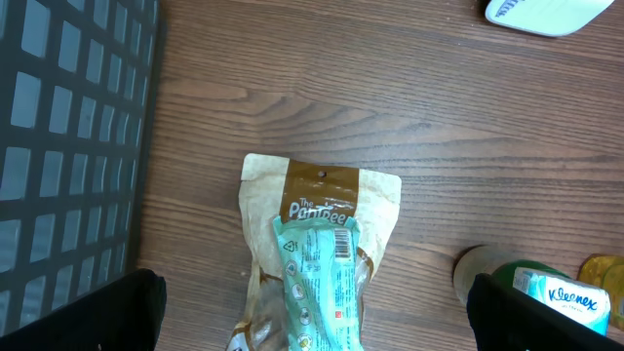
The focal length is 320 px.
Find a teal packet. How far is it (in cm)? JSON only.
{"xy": [317, 243], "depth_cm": 26.5}
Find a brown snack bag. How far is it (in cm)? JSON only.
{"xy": [295, 190], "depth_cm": 29.2}
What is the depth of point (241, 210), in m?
0.301
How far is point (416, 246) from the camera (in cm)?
31.3
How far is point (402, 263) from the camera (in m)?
0.313
